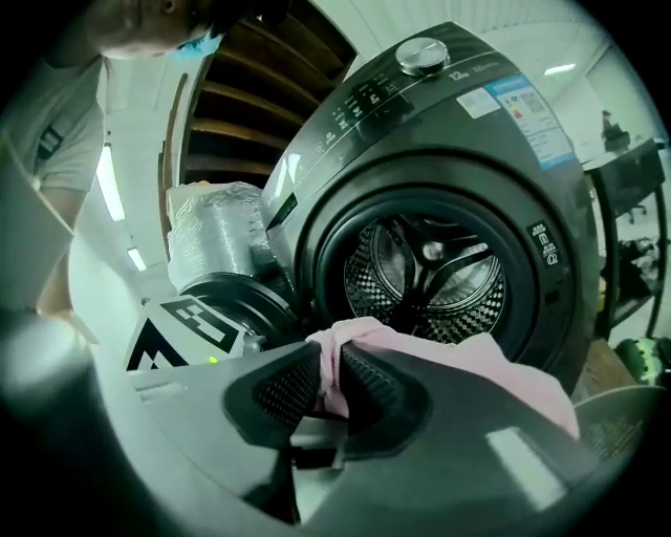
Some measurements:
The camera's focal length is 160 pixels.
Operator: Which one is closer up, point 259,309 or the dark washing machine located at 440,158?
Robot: The dark washing machine located at 440,158.
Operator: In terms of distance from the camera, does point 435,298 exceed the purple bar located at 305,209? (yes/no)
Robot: I don't see a purple bar.
